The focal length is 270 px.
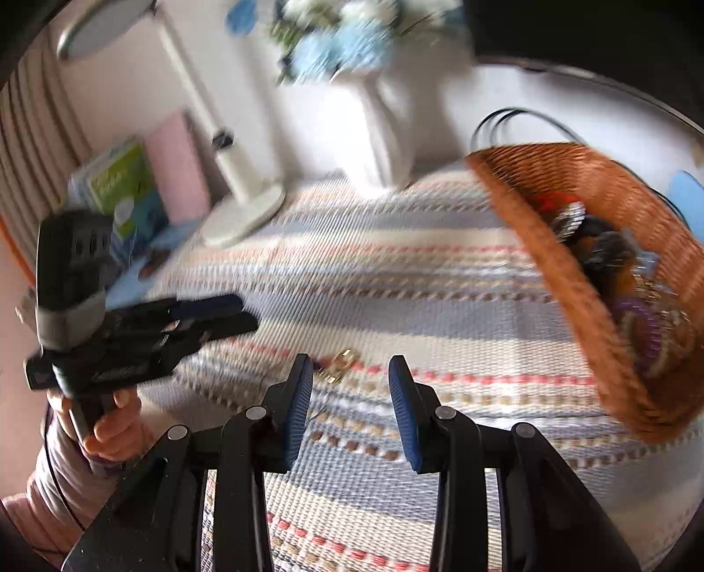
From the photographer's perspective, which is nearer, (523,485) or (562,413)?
(523,485)

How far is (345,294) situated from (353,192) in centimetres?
18.8

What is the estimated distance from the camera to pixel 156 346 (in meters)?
0.113

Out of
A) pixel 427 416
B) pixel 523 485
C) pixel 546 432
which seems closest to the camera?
pixel 523 485

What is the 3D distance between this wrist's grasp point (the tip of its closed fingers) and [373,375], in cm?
6.1

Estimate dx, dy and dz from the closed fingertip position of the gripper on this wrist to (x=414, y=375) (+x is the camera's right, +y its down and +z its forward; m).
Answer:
(0.042, 0.019, 0.046)

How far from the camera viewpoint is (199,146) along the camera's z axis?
1.451 ft

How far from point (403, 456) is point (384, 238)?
0.209 meters

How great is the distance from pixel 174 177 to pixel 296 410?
0.634 meters

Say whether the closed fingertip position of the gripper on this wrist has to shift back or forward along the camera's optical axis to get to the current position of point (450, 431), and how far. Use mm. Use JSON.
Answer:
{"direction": "back", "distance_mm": 62}

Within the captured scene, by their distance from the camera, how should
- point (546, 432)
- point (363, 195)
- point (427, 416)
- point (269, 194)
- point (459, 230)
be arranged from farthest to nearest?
point (269, 194) → point (363, 195) → point (459, 230) → point (546, 432) → point (427, 416)

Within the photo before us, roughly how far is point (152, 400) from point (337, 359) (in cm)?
22.3

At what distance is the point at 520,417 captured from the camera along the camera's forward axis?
130mm

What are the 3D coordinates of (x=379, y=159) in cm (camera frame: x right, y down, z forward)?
(3.3, -15.4, 28.5)

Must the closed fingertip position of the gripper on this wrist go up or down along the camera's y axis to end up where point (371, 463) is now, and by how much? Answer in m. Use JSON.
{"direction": "down", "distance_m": 0.068}

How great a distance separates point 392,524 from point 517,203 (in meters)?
0.223

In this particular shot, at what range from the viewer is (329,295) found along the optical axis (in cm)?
24.8

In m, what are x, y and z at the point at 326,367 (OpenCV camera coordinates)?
(-0.019, 0.056, 0.199)

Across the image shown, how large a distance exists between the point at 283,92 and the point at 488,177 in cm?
34.9

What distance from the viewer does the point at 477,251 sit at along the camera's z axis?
229 mm

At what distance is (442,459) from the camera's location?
2.50 inches

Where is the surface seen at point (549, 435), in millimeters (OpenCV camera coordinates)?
(120, 86, 114)

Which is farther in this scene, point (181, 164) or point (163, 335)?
point (181, 164)

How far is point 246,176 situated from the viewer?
399 mm

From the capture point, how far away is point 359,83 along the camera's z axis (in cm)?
22.6

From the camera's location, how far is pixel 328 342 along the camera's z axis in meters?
0.214

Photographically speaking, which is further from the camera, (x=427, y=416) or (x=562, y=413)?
(x=562, y=413)
